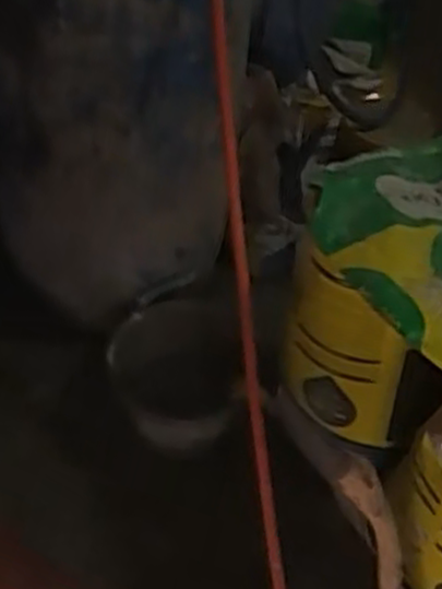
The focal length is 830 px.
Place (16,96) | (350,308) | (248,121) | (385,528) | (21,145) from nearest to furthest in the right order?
(385,528)
(350,308)
(16,96)
(21,145)
(248,121)

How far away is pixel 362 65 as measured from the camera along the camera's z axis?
1.96 metres

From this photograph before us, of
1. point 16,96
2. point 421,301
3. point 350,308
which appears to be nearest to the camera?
point 421,301

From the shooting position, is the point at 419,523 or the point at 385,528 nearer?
the point at 385,528

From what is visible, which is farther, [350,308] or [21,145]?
[21,145]

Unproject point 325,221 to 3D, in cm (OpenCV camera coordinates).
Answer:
(14.9, -10.4, 118.6)

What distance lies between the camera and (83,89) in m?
1.26

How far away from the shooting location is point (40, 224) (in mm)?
1628

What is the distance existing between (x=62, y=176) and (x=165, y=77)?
0.33 meters

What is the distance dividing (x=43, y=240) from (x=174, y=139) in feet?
1.22

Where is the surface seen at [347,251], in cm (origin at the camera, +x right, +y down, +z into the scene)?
(16.6, -5.6, 109.7)

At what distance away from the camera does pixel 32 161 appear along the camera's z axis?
5.191ft

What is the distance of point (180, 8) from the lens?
1.28m

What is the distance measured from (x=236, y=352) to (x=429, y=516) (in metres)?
0.61

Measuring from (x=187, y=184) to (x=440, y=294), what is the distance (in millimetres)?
612

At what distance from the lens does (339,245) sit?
3.711ft

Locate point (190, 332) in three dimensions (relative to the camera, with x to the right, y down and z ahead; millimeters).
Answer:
(-62, 78, 1671)

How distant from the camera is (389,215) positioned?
1192 millimetres

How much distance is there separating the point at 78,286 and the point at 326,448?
589 mm

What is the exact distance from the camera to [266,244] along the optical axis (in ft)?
6.35

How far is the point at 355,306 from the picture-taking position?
1.24 m

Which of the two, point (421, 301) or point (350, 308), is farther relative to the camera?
point (350, 308)

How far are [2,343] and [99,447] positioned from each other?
29.2 centimetres
